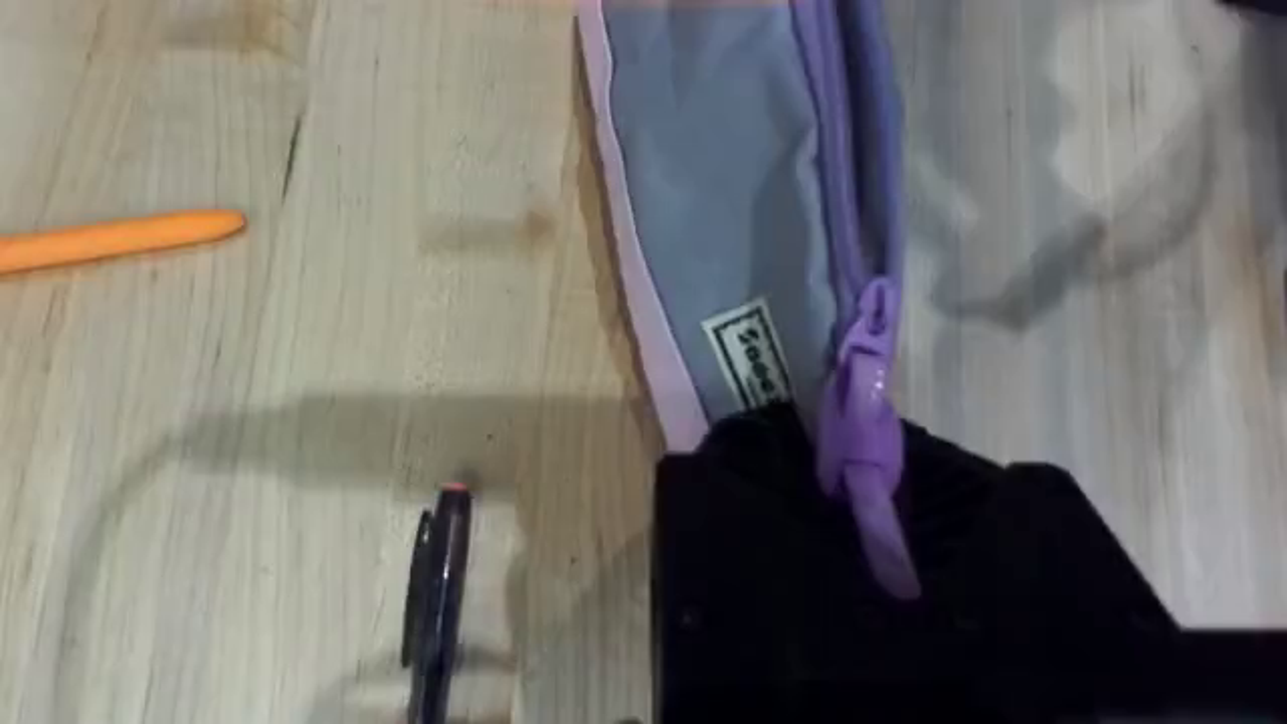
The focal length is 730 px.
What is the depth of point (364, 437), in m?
0.235
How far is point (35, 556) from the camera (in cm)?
21.2
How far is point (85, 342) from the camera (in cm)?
22.4
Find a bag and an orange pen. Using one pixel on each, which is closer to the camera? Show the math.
Bag: pixel (745, 97), depth: about 18.7 cm
Orange pen: pixel (37, 250), depth: about 21.9 cm
Depths: 18.7 < 21.9
Closer: bag
